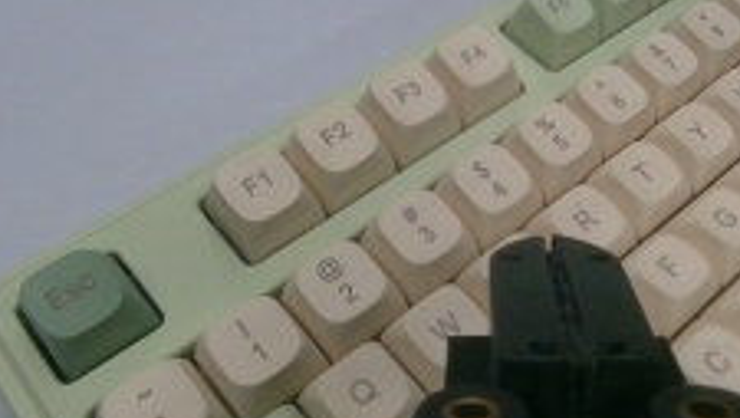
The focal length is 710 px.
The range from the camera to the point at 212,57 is 22.2cm.
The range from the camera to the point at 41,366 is 13.2cm.
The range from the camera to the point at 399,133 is 15.5cm.
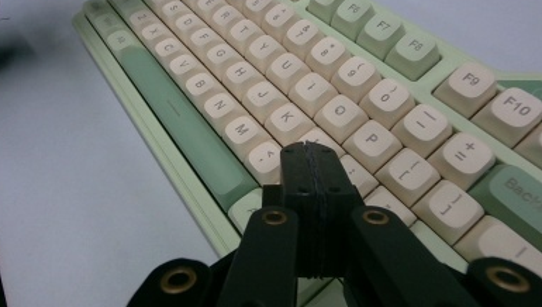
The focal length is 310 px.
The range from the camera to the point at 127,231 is 15.5cm.
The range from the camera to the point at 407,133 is 12.3cm.
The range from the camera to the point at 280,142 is 13.7cm.
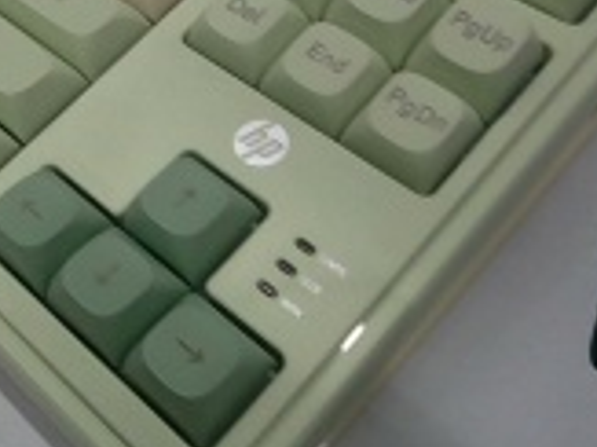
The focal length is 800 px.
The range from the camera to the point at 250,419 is 12.6cm.
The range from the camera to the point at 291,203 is 14.1cm.
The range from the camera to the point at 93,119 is 14.8cm.
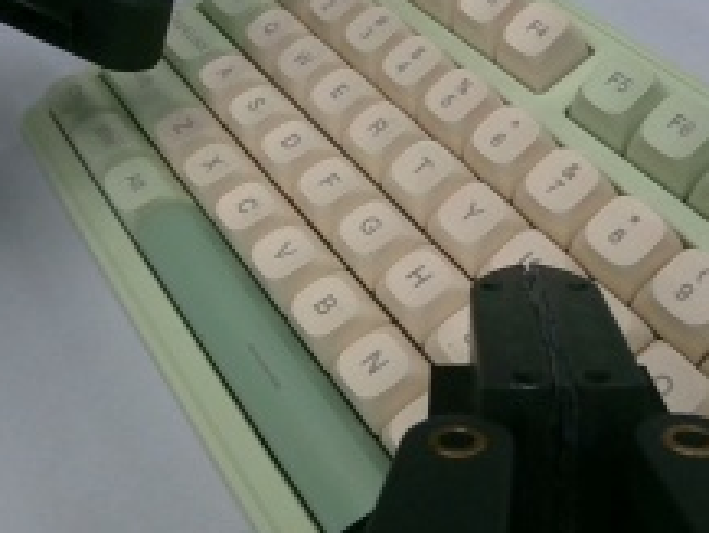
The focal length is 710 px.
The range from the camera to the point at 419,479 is 6.4cm.
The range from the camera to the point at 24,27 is 18.3cm.
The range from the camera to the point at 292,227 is 17.5cm.
